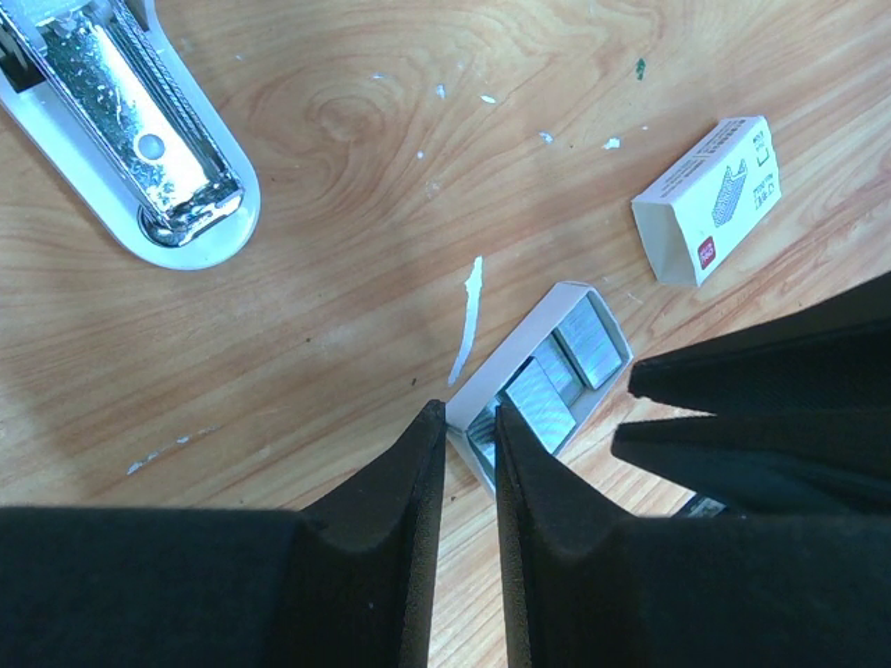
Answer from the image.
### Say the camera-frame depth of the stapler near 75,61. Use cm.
9.0 cm.

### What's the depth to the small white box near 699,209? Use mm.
180 mm.

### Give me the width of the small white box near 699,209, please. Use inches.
1.3 in.

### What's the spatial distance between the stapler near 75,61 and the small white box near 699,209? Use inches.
6.2 in.

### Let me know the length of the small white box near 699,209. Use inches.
2.2 in.

